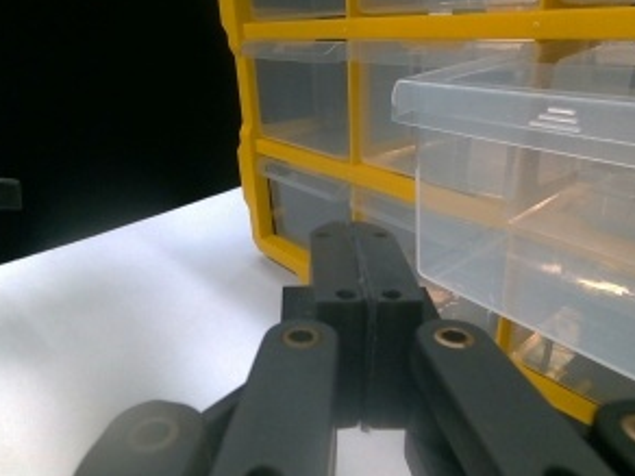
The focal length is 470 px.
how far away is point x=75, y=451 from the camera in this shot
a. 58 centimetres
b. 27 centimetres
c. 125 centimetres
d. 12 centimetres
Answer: b
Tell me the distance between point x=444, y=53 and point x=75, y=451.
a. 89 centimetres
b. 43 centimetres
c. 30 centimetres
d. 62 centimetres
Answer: c
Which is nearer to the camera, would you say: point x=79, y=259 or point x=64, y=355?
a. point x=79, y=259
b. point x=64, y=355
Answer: b
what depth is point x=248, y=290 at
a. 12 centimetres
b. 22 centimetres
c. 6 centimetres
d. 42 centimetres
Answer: d
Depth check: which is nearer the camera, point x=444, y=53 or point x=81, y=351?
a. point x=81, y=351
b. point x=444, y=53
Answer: b
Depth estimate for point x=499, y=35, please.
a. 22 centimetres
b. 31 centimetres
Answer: a
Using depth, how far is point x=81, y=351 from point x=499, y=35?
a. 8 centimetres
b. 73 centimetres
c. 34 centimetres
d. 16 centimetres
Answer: c
